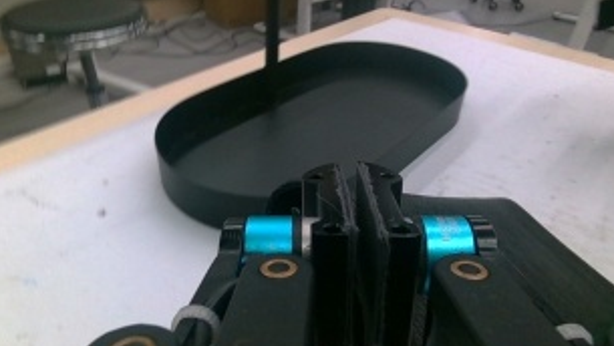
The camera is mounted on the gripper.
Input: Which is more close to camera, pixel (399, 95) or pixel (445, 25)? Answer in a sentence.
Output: Pixel (399, 95) is nearer the lens.
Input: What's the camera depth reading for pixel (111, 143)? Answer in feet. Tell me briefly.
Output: Approximately 1.1 feet.
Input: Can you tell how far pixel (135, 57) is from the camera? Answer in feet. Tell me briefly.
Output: Depth: 7.3 feet.
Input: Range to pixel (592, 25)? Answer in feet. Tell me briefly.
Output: 7.8 feet, roughly.
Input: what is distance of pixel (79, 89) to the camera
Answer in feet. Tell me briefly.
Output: 6.1 feet or so.
